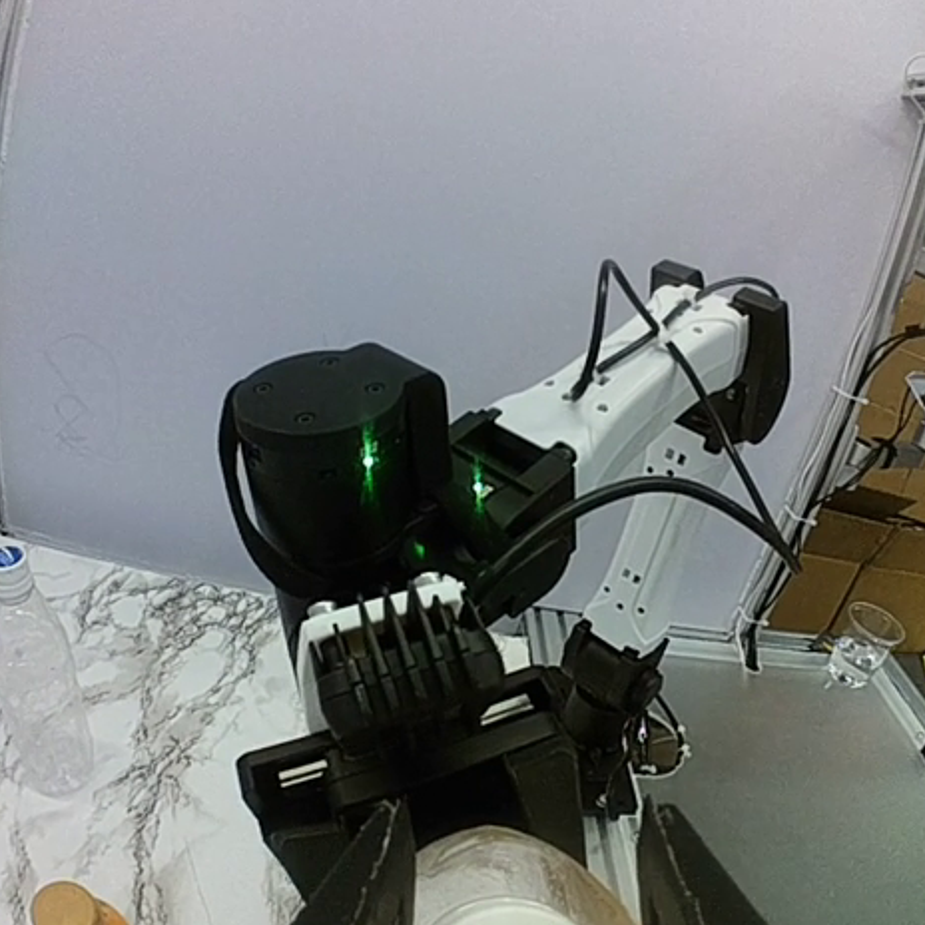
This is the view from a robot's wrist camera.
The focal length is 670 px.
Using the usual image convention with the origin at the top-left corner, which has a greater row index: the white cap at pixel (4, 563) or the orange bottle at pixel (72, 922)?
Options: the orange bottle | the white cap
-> the orange bottle
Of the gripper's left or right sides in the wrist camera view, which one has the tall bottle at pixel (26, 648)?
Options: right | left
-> left
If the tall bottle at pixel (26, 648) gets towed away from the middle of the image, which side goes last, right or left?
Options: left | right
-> right
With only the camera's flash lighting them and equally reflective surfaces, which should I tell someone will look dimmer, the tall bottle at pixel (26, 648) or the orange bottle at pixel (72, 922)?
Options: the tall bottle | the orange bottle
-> the tall bottle
